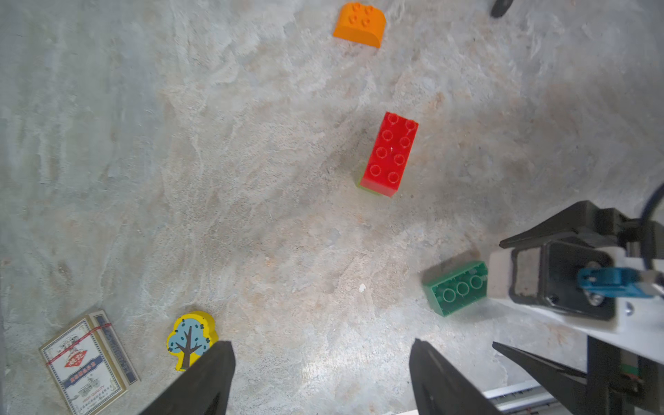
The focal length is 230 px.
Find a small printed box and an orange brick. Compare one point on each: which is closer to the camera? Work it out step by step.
Small printed box: pixel (84, 355), depth ≈ 23.6 cm
Orange brick: pixel (360, 25), depth ≈ 27.4 cm
Compare the depths: 23.6 < 27.4
Closer to the camera: small printed box
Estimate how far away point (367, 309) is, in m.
0.256
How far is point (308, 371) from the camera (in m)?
0.249
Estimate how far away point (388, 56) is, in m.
0.287
